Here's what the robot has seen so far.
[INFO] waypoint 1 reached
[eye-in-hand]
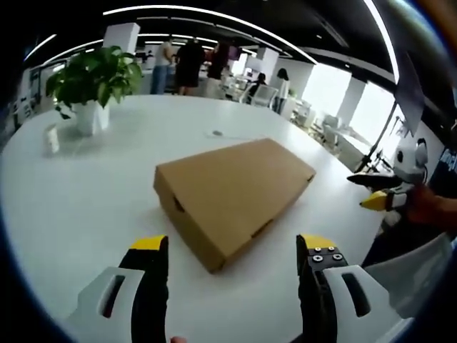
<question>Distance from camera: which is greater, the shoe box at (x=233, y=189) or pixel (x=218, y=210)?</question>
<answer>The shoe box at (x=233, y=189).</answer>
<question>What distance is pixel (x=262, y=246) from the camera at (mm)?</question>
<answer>238 millimeters.</answer>
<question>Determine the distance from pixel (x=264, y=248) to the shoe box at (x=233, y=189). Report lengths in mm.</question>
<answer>127 millimeters.</answer>
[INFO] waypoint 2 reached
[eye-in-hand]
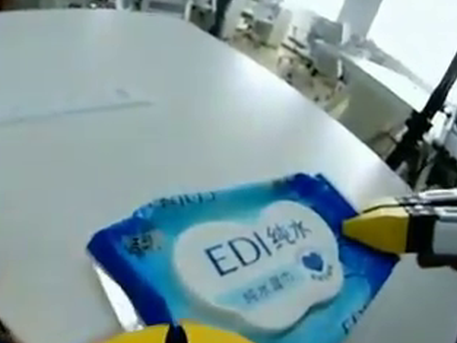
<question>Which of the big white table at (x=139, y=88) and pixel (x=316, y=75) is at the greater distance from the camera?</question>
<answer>Pixel (x=316, y=75).</answer>
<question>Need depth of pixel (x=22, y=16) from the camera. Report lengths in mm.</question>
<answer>625 millimeters.</answer>
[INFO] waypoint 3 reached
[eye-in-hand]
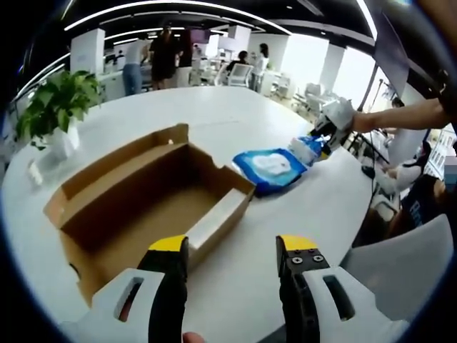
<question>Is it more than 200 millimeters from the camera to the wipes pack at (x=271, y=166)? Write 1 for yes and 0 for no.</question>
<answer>1</answer>
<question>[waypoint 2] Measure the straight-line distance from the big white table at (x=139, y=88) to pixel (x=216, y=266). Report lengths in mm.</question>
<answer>409 millimeters.</answer>
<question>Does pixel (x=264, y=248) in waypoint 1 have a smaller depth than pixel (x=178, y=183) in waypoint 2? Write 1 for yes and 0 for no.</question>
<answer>1</answer>
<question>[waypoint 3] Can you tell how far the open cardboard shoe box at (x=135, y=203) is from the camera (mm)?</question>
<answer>226 millimeters.</answer>
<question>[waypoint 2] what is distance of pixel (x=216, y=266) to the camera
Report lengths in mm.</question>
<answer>147 millimeters.</answer>
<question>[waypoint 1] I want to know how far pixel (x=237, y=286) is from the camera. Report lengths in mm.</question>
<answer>173 millimeters.</answer>
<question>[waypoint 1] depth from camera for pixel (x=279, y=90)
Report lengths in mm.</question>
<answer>3082 millimeters.</answer>
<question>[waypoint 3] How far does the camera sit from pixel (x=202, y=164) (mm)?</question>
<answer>275 millimeters.</answer>
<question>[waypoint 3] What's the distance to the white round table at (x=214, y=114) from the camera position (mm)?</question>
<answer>598 millimeters.</answer>
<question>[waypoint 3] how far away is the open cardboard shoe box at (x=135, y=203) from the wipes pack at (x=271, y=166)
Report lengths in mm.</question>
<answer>299 millimeters.</answer>
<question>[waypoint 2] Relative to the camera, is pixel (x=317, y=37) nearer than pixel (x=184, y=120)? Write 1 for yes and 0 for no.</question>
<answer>0</answer>
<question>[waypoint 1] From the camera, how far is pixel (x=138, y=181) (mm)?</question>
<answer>272 millimeters.</answer>
